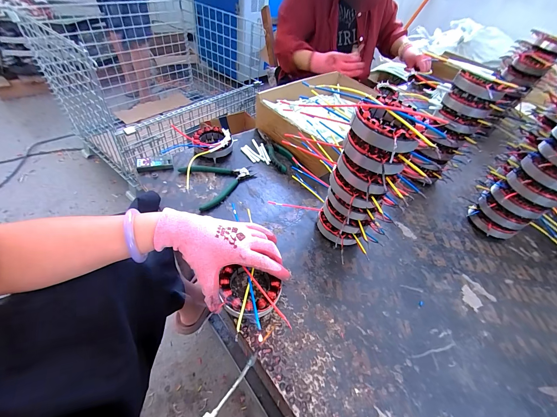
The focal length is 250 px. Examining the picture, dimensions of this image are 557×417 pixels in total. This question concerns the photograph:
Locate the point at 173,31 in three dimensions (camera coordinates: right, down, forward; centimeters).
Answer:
(-62.1, -104.6, 146.7)

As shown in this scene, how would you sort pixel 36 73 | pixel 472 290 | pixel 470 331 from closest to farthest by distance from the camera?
pixel 470 331 → pixel 472 290 → pixel 36 73

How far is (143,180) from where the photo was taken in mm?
491

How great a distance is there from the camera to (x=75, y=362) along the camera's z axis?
1.014ft

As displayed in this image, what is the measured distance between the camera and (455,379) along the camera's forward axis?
12.79 inches

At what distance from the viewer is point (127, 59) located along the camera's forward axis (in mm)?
1378

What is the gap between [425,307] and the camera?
386 mm

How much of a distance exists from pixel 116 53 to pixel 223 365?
1.600 metres

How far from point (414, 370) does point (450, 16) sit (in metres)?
1.918

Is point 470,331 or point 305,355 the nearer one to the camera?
point 305,355

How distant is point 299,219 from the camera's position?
1.545ft

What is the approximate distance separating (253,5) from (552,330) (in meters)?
2.131

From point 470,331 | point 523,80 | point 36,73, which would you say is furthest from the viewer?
point 36,73

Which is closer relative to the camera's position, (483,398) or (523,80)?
(483,398)

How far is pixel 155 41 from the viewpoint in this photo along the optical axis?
1419 mm

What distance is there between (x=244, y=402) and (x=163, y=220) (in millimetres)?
682

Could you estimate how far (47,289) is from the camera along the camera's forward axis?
0.980 feet

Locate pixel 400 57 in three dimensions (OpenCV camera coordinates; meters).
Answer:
(0.468, -0.580, 0.954)

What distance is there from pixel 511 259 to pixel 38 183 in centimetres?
176.6

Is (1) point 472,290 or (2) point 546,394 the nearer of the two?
(2) point 546,394

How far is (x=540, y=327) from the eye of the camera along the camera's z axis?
1.279 ft

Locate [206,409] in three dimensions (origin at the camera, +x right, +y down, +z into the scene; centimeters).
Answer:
(-20.3, 56.5, 69.9)

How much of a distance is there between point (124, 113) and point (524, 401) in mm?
1836
